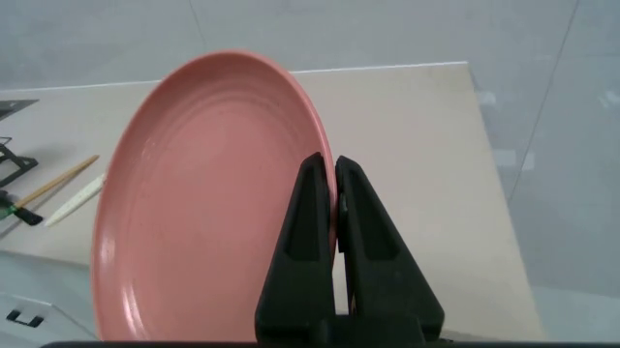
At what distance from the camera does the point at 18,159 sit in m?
0.61

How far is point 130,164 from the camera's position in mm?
176

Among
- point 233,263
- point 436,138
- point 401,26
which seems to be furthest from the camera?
point 401,26

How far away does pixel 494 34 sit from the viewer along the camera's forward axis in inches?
24.30

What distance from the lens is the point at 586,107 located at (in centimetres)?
66.0

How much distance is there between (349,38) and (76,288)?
70.2cm

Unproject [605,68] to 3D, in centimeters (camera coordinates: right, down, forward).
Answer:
(58.0, -20.9, 60.2)

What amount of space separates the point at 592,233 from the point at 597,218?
60 mm

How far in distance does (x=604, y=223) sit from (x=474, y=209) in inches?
31.08

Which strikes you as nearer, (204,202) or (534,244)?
(204,202)

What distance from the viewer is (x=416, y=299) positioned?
68 mm

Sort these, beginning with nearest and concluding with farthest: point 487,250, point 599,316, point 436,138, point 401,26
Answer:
point 487,250 → point 436,138 → point 401,26 → point 599,316

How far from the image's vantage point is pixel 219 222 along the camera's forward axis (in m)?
0.15

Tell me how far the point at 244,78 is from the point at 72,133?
771 mm

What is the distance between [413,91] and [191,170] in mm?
518

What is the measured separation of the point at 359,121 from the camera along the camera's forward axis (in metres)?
0.54

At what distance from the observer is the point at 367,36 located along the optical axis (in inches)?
27.15

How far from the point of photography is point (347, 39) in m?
0.70

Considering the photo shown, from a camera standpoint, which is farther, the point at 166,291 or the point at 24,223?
the point at 24,223

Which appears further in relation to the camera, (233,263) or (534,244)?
(534,244)

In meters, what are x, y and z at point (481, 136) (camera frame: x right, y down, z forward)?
(0.253, -0.055, 0.451)

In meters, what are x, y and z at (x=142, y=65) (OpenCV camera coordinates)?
(-0.469, -0.315, 0.895)

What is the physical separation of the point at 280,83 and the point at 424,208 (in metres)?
0.29
